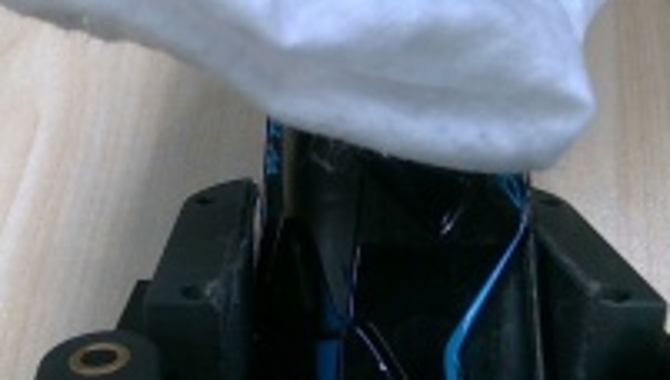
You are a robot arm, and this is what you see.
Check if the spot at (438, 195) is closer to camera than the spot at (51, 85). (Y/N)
Y.
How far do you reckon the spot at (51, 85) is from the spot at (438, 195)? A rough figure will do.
11 centimetres.
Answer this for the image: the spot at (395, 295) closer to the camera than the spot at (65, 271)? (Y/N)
Y.
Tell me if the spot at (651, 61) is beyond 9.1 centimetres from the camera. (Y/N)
Y.
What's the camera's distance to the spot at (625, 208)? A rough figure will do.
15 centimetres.
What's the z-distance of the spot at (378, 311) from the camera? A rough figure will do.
7 centimetres.
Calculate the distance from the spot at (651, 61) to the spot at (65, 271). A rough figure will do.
13 centimetres.
